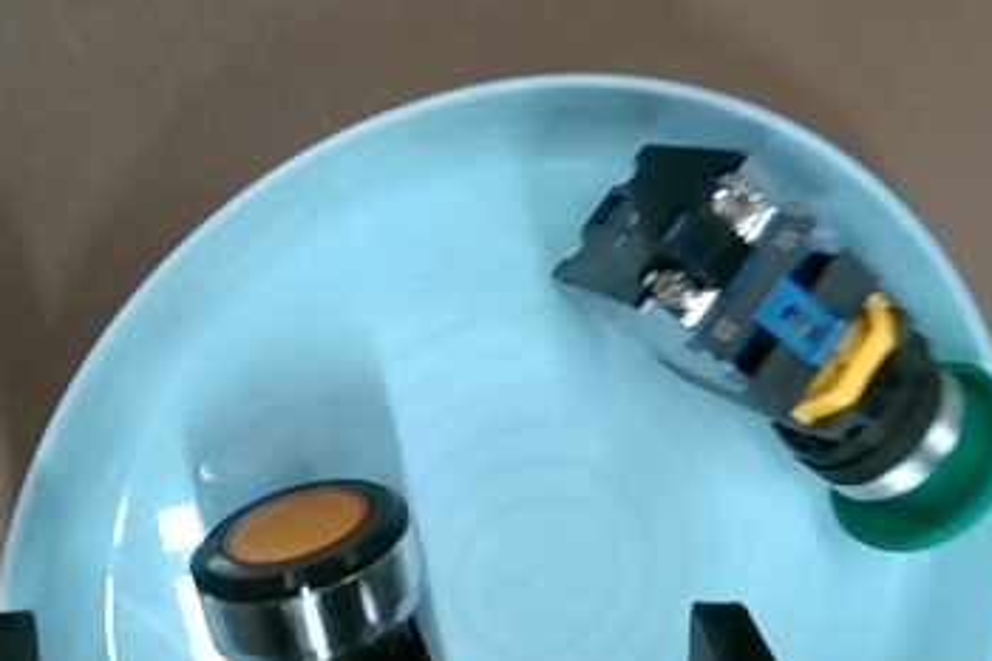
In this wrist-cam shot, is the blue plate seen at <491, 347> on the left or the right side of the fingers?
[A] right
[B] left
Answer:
[A]
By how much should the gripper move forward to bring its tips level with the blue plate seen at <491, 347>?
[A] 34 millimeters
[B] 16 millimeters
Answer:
[A]
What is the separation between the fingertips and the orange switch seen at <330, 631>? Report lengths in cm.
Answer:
0.8 centimeters.
